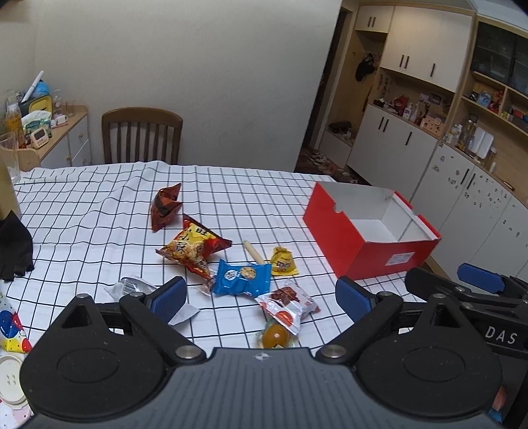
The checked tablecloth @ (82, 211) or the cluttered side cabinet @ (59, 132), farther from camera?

the cluttered side cabinet

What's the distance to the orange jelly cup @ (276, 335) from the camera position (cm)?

about 31 cm

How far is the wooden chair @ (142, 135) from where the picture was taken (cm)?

about 114 cm

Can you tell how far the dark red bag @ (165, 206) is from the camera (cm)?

about 45 cm

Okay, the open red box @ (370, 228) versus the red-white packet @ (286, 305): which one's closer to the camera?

the red-white packet

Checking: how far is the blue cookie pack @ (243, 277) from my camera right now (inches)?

about 15 in

